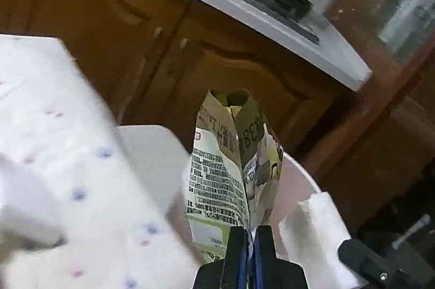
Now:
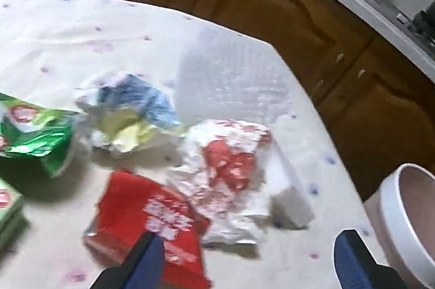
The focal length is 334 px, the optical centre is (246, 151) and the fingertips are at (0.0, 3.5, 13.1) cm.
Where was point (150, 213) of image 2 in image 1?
out of view
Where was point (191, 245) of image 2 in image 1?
out of view
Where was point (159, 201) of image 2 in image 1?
out of view
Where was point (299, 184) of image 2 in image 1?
[38, 197]
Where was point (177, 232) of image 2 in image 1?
out of view
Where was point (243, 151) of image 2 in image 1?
out of view
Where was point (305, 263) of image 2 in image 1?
[64, 285]
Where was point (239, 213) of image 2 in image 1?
out of view
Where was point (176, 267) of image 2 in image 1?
out of view
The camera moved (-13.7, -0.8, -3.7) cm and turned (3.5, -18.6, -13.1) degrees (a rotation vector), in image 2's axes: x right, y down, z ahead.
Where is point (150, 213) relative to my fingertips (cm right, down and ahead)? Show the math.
Same point in image 1: out of view, so can't triangulate
Estimated depth ≈ 17.9 cm
Right of the camera ≈ -5.3 cm
Down from the camera ≈ 3.5 cm
Offset = (right, down, depth) − fingertips = (-5.3, 3.5, 17.9) − (0.0, 3.5, 13.1) = (-5.3, 0.0, 4.8) cm
Is that point where the fingertips would close? no
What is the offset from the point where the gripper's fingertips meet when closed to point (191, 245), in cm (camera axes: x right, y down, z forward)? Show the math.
Same point in image 1: out of view, so can't triangulate
Estimated depth ≈ 18.4 cm
Right of the camera ≈ -3.1 cm
Down from the camera ≈ 5.4 cm
Offset = (right, down, depth) − fingertips = (-3.1, 5.4, 18.4) − (0.0, 3.5, 13.1) = (-3.1, 1.9, 5.3) cm
Is that point where the fingertips would close? no
